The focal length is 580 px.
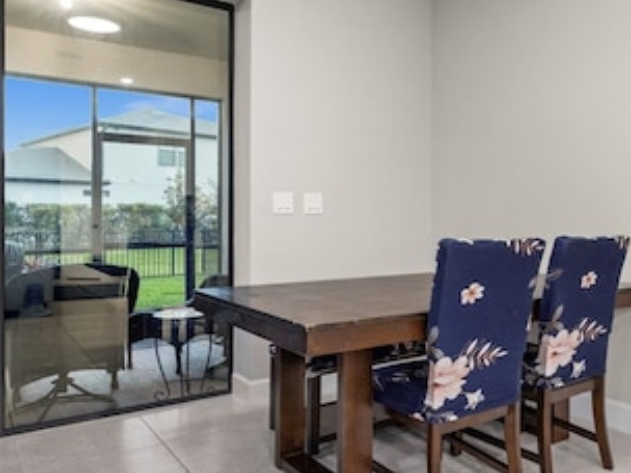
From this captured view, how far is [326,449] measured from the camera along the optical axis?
9.01 feet

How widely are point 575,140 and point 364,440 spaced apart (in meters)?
2.06

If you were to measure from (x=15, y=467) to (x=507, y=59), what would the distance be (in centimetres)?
337

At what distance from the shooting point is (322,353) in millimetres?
1799

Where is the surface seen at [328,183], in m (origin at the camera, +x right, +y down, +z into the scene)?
(0.12, -0.34, 3.83)

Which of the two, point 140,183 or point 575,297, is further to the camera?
point 140,183

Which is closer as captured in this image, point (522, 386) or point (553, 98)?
point (522, 386)

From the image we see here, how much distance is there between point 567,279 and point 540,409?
544mm

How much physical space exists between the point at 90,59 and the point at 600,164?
2.81 m

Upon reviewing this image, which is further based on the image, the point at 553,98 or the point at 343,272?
the point at 343,272

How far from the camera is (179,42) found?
368 cm

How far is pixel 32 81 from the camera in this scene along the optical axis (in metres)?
3.26

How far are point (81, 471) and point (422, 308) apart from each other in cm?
169

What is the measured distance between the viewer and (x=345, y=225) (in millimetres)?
3894

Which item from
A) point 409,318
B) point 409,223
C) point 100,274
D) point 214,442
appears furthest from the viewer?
point 409,223

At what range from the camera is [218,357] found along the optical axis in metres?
3.80

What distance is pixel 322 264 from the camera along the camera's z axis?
3.82 metres

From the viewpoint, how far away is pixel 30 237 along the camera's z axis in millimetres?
3254

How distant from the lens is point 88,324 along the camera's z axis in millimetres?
3433

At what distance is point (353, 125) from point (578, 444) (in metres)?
2.40

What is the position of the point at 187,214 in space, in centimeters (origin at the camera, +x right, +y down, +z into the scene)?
(-73, -12, 368)

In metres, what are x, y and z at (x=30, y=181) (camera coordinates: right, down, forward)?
(-1.41, -0.27, 3.24)

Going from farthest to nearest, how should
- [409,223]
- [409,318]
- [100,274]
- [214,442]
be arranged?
1. [409,223]
2. [100,274]
3. [214,442]
4. [409,318]
